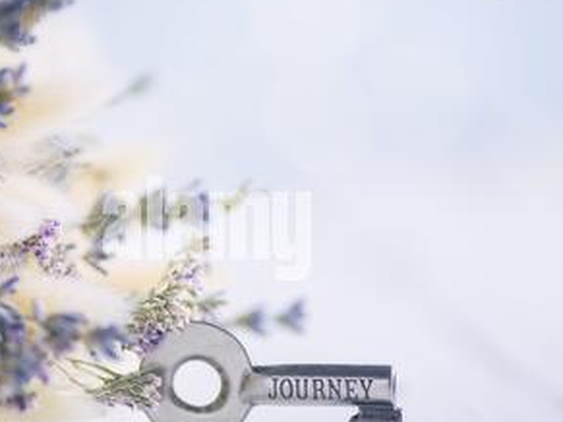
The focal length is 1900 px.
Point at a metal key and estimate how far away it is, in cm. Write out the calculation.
Pixel: (264, 388)
Edges: (142, 370), (399, 409)
Apparent size = √((399 − 142)² + (409 − 370)²) = 260 px
Real size ≈ 4.1 cm
Distance from the camera = focal length × real size ÷ apparent size = 1900 × 4.1 ÷ 260 = 30.0 cm
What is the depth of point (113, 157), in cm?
31.1
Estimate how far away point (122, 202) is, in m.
0.303
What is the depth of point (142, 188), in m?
0.308
